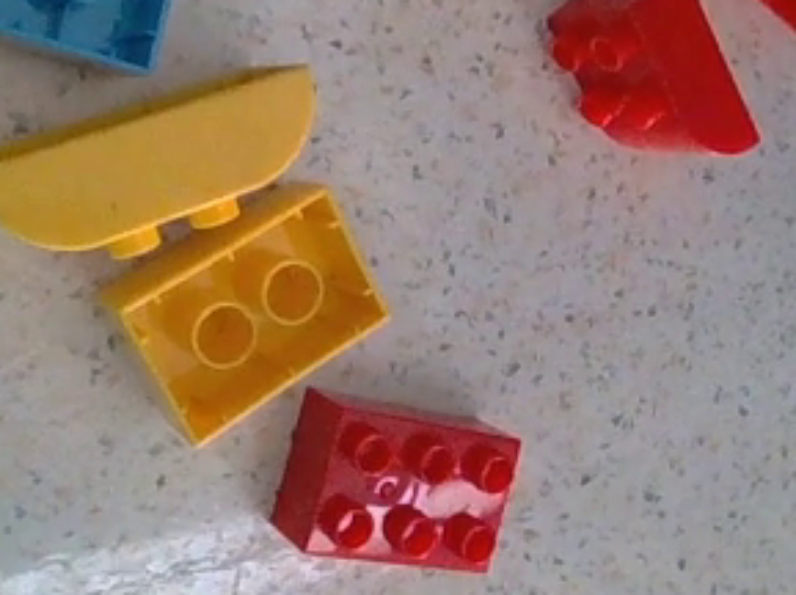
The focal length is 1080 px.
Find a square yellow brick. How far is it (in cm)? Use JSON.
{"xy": [243, 312], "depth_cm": 20.8}
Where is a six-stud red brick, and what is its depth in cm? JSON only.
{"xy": [400, 483], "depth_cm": 23.2}
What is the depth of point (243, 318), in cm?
20.9
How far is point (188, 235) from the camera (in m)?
0.218
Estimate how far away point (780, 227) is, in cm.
30.6
